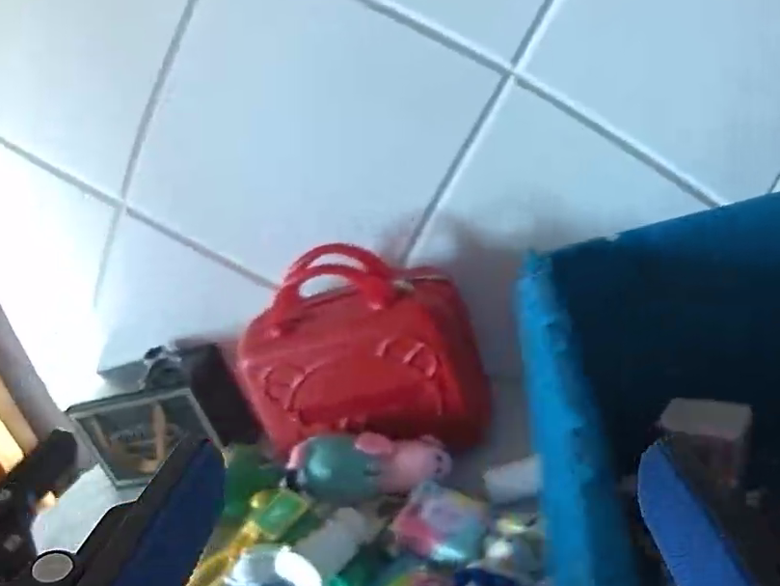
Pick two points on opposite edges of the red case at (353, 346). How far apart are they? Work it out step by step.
Actual size ≈ 29.6 cm
Endpoints: (238, 346), (476, 347)
Size in pixels = √((476 − 238)² + (347 − 346)²) = 238 px
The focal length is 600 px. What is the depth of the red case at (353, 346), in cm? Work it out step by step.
Distance = focal length × actual size ÷ size in pixels = 600 × 29.6 ÷ 238 = 74.6 cm
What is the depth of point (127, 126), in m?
0.758
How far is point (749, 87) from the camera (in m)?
0.709
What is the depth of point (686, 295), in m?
0.538
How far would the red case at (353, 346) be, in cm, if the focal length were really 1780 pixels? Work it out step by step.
Distance = focal length × actual size ÷ size in pixels = 1780 × 29.6 ÷ 238 = 221.4 cm
